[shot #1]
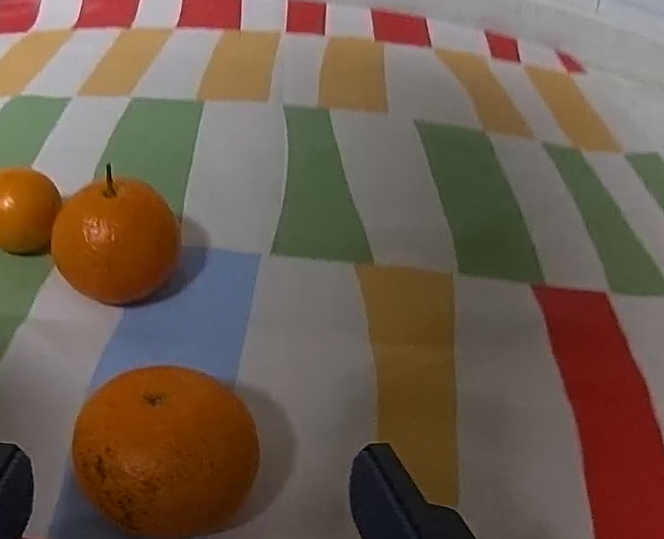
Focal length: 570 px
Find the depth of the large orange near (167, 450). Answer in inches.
roughly 4.1 in
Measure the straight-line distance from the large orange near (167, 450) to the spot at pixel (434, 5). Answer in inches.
roughly 15.0 in
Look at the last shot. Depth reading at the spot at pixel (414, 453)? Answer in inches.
roughly 5.9 in
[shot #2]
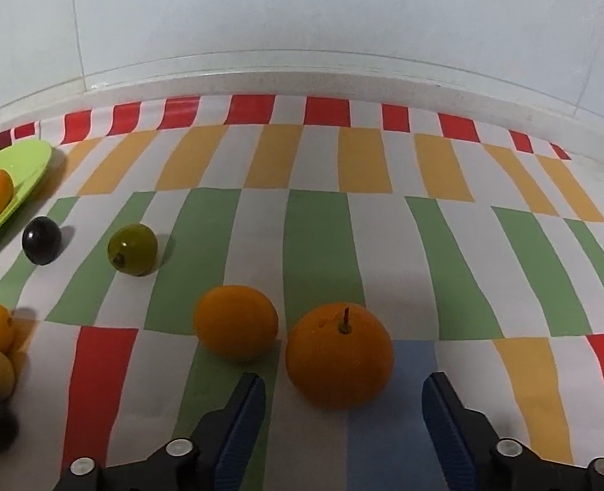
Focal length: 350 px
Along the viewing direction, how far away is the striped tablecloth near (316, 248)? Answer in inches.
roughly 7.6 in
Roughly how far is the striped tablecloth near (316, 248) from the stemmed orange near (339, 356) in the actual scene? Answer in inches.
roughly 3.5 in
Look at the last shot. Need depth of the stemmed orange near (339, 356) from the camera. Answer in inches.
roughly 4.4 in
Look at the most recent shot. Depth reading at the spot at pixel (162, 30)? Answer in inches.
roughly 11.4 in
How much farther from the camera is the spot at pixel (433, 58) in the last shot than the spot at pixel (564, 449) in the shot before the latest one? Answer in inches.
5.9 in
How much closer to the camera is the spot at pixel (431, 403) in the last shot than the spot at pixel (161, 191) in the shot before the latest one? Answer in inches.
4.9 in
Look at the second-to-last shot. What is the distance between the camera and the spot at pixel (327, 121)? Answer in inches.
roughly 10.9 in
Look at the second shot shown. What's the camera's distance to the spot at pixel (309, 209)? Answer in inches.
roughly 8.6 in
